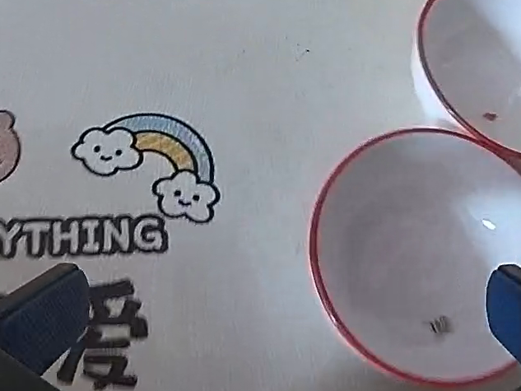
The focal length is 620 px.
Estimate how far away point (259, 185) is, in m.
0.232
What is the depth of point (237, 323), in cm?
20.5
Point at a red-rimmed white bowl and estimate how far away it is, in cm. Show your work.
Location: (415, 219)
Opposite edges: (370, 361), (488, 148)
Size in pixels = √((488 - 370)² + (361 - 148)²) = 244 px
Actual size ≈ 8.7 cm
Depth = focal length × actual size / size in pixels = 620 × 8.7 / 244 = 22.1 cm
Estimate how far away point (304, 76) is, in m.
0.259
